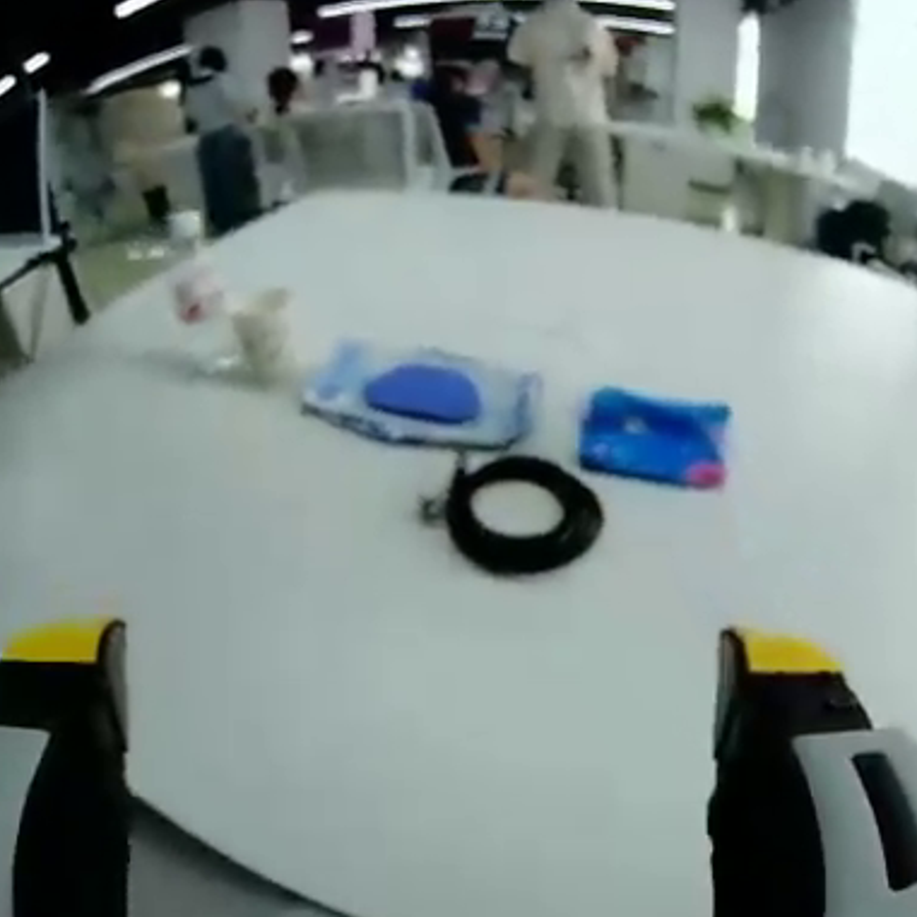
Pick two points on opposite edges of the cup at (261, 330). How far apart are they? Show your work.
Actual span ≈ 9.7 cm
Edge pixels: (261, 292), (261, 383)
Apparent span = 383 − 292 = 91 px
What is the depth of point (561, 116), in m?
2.23
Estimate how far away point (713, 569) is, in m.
0.30
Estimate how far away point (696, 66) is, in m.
3.70
